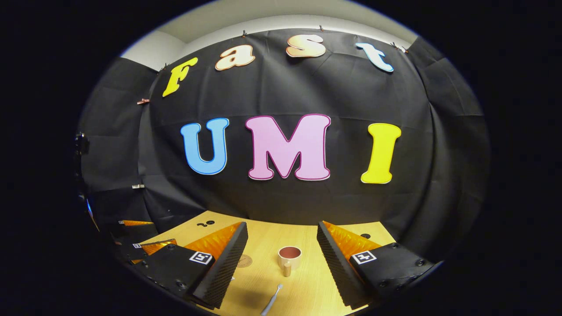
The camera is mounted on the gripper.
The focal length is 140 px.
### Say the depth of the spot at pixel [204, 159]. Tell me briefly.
Roughly 66.5 cm.

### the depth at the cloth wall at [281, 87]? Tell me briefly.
The cloth wall at [281, 87] sits about 53.2 cm away.

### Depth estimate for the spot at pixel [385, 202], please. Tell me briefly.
The spot at pixel [385, 202] sits about 54.7 cm away.

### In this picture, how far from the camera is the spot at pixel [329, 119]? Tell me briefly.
52.7 cm or so.

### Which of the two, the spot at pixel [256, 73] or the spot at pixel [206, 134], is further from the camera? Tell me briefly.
It's the spot at pixel [206, 134].

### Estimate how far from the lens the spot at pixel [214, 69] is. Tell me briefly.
Its depth is about 55.5 cm.

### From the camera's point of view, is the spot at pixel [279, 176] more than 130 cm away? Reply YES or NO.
NO.

